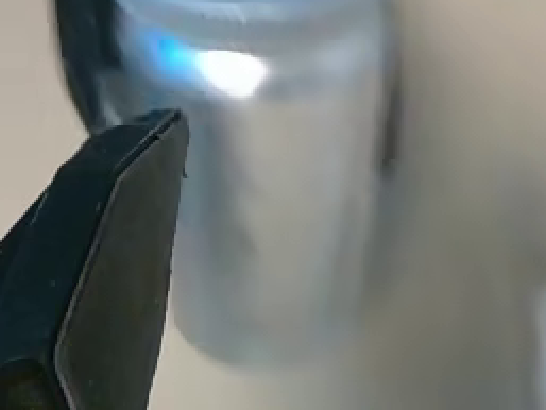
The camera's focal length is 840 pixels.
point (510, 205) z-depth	0.301 m
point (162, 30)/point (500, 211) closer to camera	Point (162, 30)
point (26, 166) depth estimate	0.327 m
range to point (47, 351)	0.083 m
